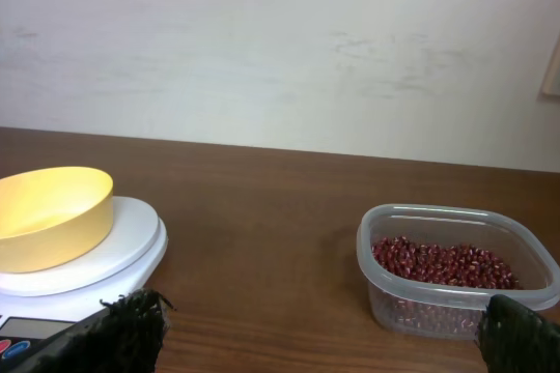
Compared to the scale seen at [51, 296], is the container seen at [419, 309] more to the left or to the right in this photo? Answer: Right
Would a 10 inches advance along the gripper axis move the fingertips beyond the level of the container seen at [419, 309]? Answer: Yes
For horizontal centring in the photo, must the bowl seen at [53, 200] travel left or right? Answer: Right
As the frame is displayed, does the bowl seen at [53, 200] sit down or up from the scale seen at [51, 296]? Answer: Up
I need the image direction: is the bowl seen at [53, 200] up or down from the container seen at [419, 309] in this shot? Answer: Up
